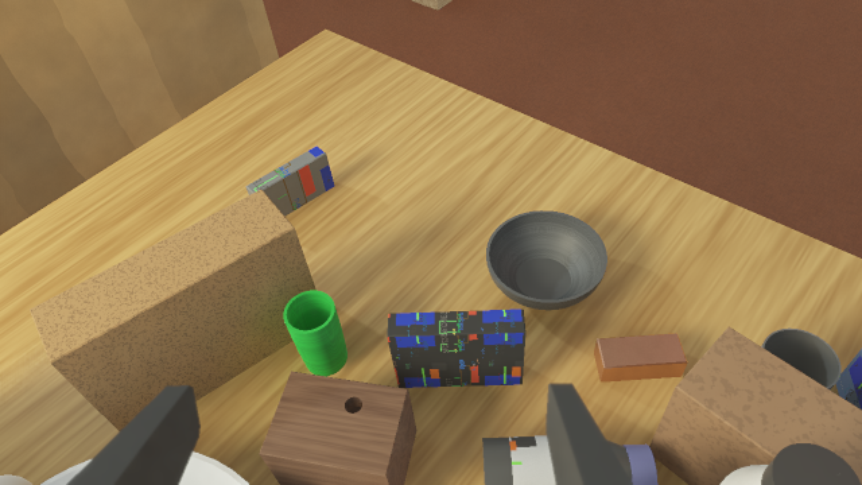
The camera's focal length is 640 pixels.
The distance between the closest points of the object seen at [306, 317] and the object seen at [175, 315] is 1 centimeter.
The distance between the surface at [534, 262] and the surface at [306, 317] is 17 centimeters.
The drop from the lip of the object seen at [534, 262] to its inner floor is 3 centimeters.
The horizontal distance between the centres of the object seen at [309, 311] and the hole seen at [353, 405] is 7 centimeters.
